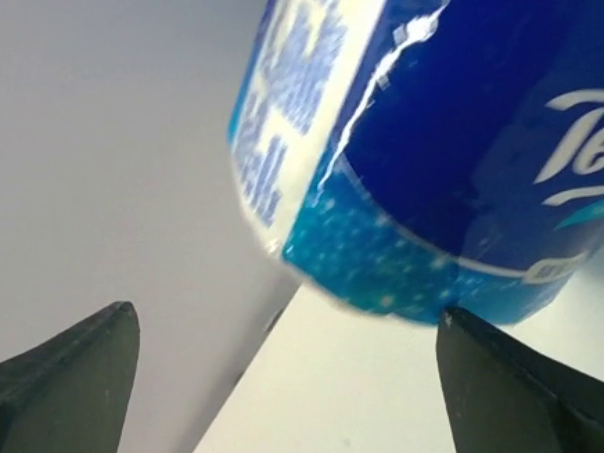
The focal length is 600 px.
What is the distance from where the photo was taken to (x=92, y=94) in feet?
0.73

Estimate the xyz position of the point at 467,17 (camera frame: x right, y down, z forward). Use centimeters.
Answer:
(2.6, -3.3, 9.6)

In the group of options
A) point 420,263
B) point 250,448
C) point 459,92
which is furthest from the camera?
point 250,448

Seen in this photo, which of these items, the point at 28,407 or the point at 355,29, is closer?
the point at 28,407

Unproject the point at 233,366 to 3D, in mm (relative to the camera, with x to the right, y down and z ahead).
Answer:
(-49, 101, 432)

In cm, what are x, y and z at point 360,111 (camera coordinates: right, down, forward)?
(1.1, -2.1, 11.1)

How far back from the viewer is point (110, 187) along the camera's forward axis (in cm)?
26.4

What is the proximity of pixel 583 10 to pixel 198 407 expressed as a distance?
0.45 metres

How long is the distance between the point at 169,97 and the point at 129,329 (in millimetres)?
121

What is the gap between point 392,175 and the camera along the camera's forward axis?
0.11 meters

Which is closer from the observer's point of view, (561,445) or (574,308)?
(561,445)

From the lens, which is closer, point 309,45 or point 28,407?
point 28,407

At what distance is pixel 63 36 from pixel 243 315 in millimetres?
225

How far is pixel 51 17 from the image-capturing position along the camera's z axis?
19.6cm

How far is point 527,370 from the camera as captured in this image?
97 millimetres

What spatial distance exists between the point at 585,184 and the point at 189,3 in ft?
0.48

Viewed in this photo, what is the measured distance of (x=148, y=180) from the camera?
26.7cm

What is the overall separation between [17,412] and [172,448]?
491mm

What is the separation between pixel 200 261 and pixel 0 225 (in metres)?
0.10

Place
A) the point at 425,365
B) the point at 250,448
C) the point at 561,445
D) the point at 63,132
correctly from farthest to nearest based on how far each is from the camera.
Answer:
the point at 250,448 → the point at 425,365 → the point at 63,132 → the point at 561,445

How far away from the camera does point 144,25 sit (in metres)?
0.21

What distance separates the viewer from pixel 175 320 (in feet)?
1.21

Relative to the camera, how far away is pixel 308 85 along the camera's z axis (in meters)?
0.12
